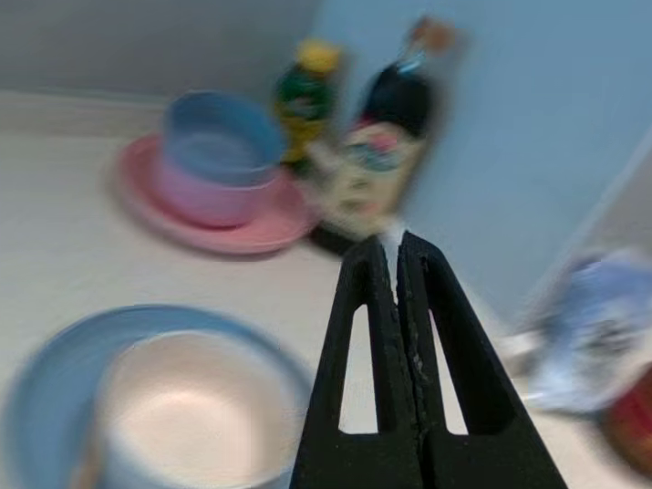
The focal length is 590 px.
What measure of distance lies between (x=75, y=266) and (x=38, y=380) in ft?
0.44

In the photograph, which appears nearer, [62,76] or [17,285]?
[17,285]

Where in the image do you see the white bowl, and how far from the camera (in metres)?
[191, 424], 0.347 metres

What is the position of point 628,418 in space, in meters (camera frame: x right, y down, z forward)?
(0.249, 0.143, 0.476)

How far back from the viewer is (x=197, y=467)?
32.8cm

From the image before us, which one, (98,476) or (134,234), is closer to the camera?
(98,476)

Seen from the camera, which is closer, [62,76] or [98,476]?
[98,476]

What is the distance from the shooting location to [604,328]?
0.49 meters

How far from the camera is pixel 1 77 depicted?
592 mm

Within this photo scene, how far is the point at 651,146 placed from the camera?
0.42 m

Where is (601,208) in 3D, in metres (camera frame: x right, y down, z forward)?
(0.211, -0.027, 0.453)

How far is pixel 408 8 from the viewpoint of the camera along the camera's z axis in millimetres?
606

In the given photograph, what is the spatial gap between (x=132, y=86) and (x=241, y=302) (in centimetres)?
32.0

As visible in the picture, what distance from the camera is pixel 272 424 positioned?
1.141 ft

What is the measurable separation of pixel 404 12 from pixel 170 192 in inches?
11.88

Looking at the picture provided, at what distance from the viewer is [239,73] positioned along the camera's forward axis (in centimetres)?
72.7

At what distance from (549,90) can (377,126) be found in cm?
14.5

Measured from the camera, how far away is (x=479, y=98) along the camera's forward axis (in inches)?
21.51

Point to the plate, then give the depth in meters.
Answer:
[46,398], 0.346 meters
